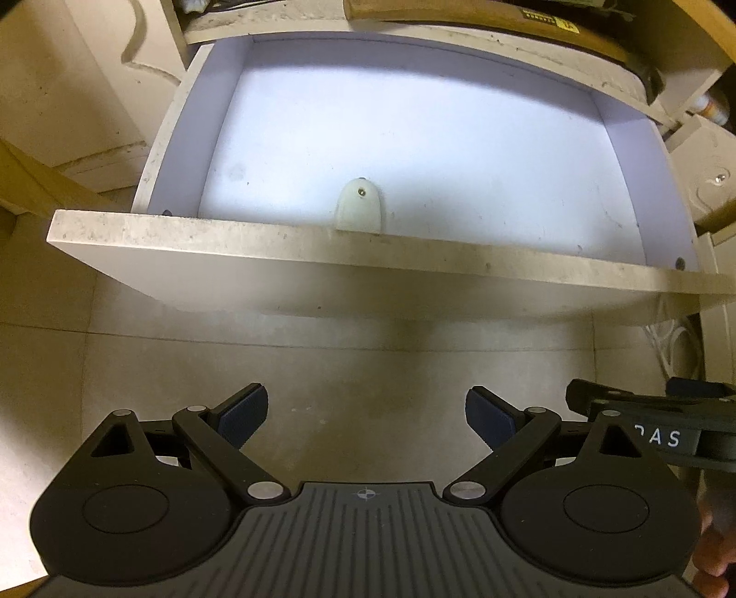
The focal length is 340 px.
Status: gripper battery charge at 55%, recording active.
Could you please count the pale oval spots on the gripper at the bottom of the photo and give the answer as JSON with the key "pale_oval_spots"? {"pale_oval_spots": 2}
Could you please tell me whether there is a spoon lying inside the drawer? No, there is no spoon inside the drawer.
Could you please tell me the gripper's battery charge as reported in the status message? The reported battery charge is 55%.
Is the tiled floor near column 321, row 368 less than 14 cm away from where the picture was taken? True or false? false
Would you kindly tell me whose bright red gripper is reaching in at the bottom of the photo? The gripper at the bottom is actually black rather than bright red, and the photo doesn't show whose it is.
